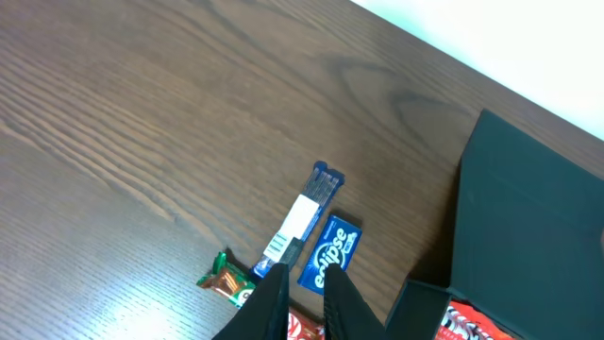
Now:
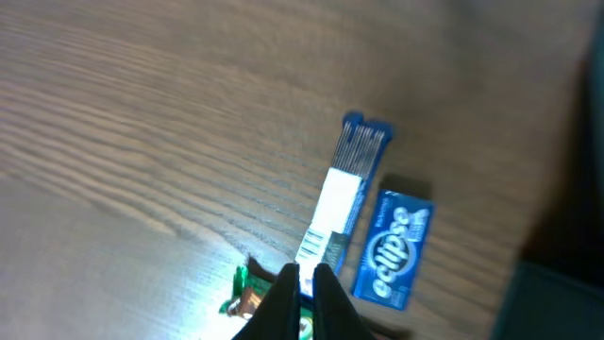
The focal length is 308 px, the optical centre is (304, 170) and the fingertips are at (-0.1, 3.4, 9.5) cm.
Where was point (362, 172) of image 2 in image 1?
[321, 201]
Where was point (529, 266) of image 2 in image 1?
[413, 282]
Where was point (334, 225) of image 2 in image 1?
[295, 233]
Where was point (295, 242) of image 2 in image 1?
[264, 242]
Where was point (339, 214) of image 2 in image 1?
[300, 226]
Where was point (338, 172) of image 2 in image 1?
[305, 198]
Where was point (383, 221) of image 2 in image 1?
[328, 236]
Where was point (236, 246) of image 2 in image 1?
[218, 238]
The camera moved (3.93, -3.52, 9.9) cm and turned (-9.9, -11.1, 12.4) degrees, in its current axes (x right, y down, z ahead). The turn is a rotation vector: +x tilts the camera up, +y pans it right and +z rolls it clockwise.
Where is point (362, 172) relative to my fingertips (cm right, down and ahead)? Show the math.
Same point in image 1: (321, 201)
Lens distortion: small
With the camera's turn undone = (321, 201) rotated by (9.9, 11.1, -12.4) degrees = (383, 137)
Shift in y = 137 - 172 = -35 px
Pixels from centre = 137 - 170 = -33 px
Depth = (focal length * move down - pixels from centre * move ahead) / shift = (308 * (-3.52) - (-33) * 9.9) / (-35) = (-1084.16 - (-326.7)) / (-35) = -757.46 / (-35) = 21.6 cm
Right of the camera = (x - centre x) * depth / focal length = (362 - 304) * 21.6 / 308 = 4.1 cm
Down from the camera = (y - centre y) * depth / focal length = (172 - 170) * 21.6 / 308 = 0.1 cm
Offset = (right, down, depth) - fingertips = (4.1, 0.1, 21.6) - (-0.1, 3.4, 9.5) = (4.2, -3.3, 12.1) cm
Between the fingers? no
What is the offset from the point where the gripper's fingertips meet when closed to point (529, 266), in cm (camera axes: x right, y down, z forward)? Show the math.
Same point in image 1: (413, 282)
Lens distortion: small
With the camera's turn undone = (413, 282) rotated by (9.9, 11.1, -12.4) degrees = (497, 199)
Shift in y = 199 - 266 = -67 px
Pixels from centre = 199 - 170 = 29 px
Depth = (focal length * move down - pixels from centre * move ahead) / shift = (308 * (-3.52) - 29 * 9.9) / (-67) = (-1084.16 - 287.1) / (-67) = -1371.26 / (-67) = 20.5 cm
Right of the camera ≈ 15.2 cm
Down from the camera ≈ 6.5 cm
Offset = (right, down, depth) - fingertips = (15.2, 6.5, 20.5) - (-0.1, 3.4, 9.5) = (15.3, 3.1, 11.0) cm
Between the fingers? no
